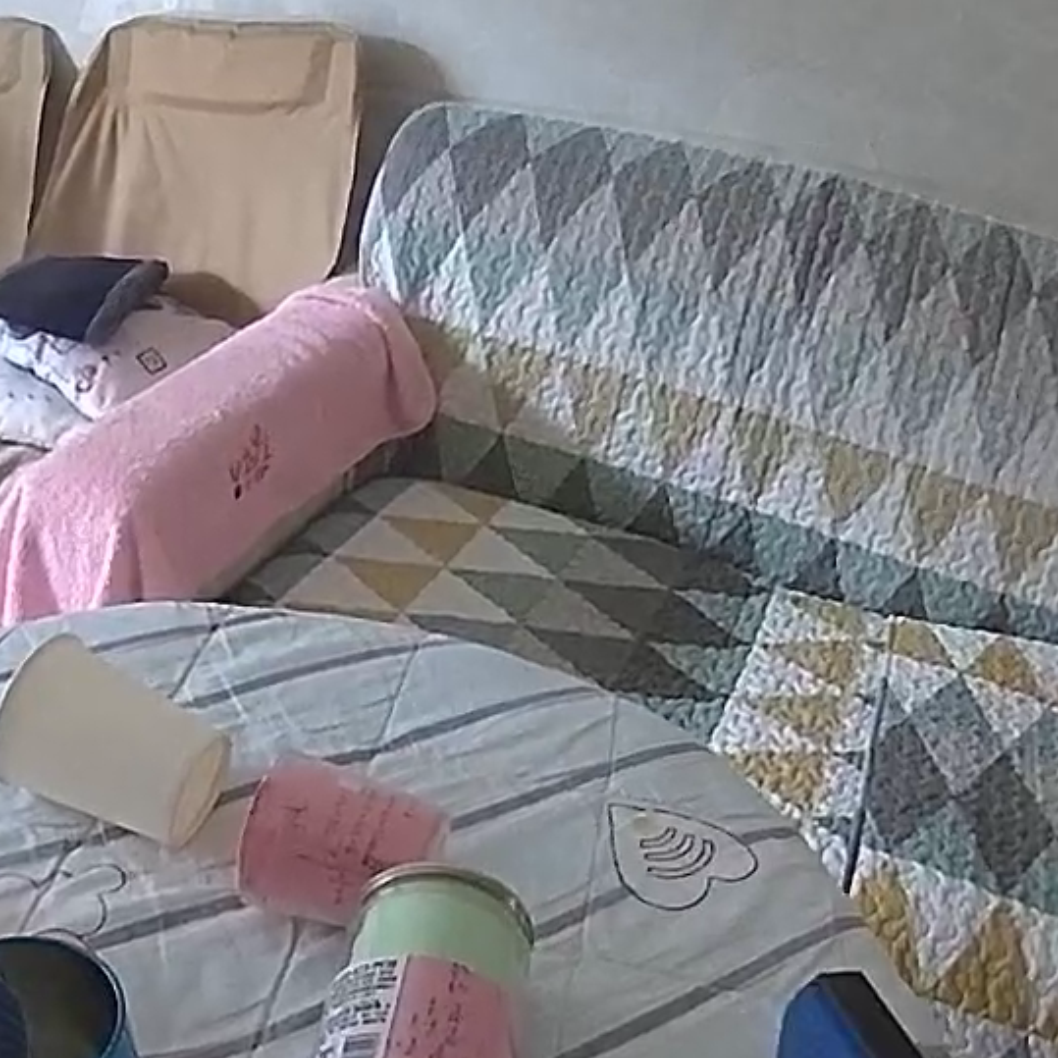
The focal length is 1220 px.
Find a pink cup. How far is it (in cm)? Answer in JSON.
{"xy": [324, 835], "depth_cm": 45.0}
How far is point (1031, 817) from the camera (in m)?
1.03
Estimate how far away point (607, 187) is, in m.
1.37
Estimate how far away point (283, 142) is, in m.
1.57
